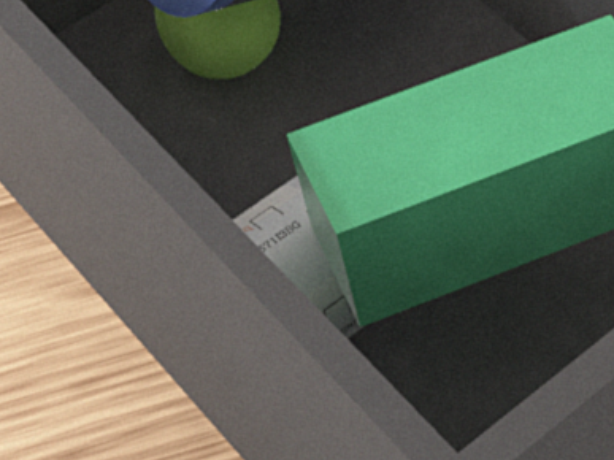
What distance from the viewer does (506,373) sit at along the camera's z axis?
0.67 metres

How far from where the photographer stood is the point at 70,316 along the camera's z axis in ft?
2.27

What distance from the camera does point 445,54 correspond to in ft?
2.50

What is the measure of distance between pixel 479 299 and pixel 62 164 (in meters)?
0.20

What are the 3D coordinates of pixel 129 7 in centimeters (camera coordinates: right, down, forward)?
(-9.1, -11.4, 78.8)

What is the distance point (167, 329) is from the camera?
62.6 centimetres

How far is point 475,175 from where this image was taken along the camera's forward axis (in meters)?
0.56

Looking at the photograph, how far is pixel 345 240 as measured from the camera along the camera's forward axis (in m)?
0.55

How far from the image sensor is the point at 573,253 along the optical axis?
2.287 feet

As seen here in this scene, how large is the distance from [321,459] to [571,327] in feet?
0.57

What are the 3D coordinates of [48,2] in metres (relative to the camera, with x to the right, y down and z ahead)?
(-0.127, -0.112, 0.760)

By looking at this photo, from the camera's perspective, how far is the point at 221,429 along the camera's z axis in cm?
65.2

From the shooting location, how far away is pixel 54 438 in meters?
0.66

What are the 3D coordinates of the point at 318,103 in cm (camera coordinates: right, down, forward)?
(0.5, -6.1, 75.0)
